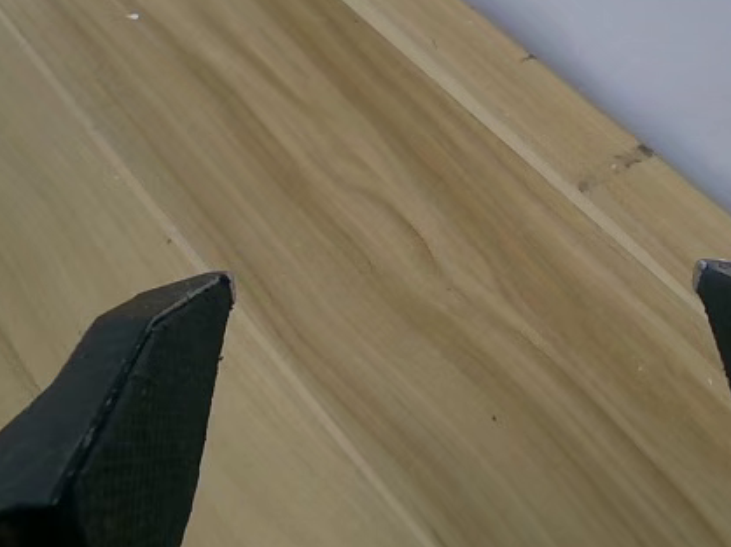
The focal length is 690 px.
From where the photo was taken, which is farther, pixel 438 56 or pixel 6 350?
pixel 438 56

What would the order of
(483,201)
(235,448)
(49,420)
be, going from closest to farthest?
(49,420), (235,448), (483,201)

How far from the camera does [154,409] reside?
0.249 feet

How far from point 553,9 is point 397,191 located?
0.14 metres

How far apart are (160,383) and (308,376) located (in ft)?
0.54

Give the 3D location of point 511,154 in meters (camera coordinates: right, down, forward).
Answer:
(0.064, -0.052, 0.292)

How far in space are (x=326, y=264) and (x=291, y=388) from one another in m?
0.05

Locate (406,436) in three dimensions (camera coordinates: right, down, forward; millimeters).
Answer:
(14, 54, 232)

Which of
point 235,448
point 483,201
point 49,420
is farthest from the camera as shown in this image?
point 483,201

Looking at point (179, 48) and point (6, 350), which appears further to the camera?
point (179, 48)

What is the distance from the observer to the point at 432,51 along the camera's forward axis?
0.32 m

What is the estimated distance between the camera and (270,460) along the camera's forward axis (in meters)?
0.23

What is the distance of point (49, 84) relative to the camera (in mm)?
291

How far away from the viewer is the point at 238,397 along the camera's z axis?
0.23m

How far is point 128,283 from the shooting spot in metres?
0.25

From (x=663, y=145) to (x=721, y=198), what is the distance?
3.8 centimetres

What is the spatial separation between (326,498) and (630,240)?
158 millimetres

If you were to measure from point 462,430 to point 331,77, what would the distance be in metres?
0.17

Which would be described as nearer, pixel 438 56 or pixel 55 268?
pixel 55 268

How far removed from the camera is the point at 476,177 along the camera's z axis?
0.28m

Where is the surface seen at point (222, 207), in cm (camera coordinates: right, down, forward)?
(-5.5, -2.6, 26.9)

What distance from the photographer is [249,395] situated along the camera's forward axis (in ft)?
0.77

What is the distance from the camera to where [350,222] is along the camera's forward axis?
0.27m
